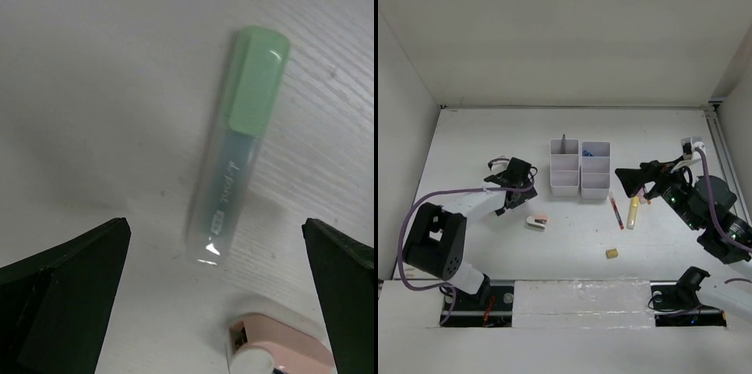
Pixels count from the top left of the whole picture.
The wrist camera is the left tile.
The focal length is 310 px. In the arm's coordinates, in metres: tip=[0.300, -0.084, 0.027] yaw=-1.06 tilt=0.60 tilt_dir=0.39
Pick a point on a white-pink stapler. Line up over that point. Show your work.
White-pink stapler: pixel (279, 354)
Where the gripper would land: (215, 220)
Gap right in the picture ≈ 0.033 m
Gap up in the picture ≈ -0.079 m
Picture right, in the arm's axes = (cos(yaw), sin(yaw)) = (cos(-1.06), sin(-1.06)) = (0.489, -0.872)
Picture up, in the arm's axes = (-sin(yaw), cos(yaw)) = (0.872, 0.489)
Move = gap right · picture right + gap up · picture up = 0.033 · (0.489, -0.872) + (-0.079) · (0.872, 0.489) = (-0.053, -0.067) m
Target = tip + move = (0.300, -0.084) + (-0.053, -0.067) = (0.247, -0.151) m
Distance to move = √((-0.053)² + (-0.067)²) = 0.085 m
Lined up already (within 0.02 m)? 0.085 ≥ 0.02, so no
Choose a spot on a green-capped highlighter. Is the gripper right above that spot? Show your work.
Green-capped highlighter: pixel (240, 148)
Where the gripper would land: (215, 220)
Gap right in the picture ≈ 0.012 m
Gap up in the picture ≈ 0.037 m
Picture right, in the arm's axes = (cos(yaw), sin(yaw)) = (cos(-1.06), sin(-1.06)) = (0.489, -0.872)
Picture up, in the arm's axes = (-sin(yaw), cos(yaw)) = (0.872, 0.489)
Move = gap right · picture right + gap up · picture up = 0.012 · (0.489, -0.872) + 0.037 · (0.872, 0.489) = (0.038, 0.008) m
Target = tip + move = (0.300, -0.084) + (0.038, 0.008) = (0.338, -0.076) m
Distance to move = √(0.038² + 0.008²) = 0.039 m
Lined up (within 0.02 m)? 0.039 ≥ 0.02, so no
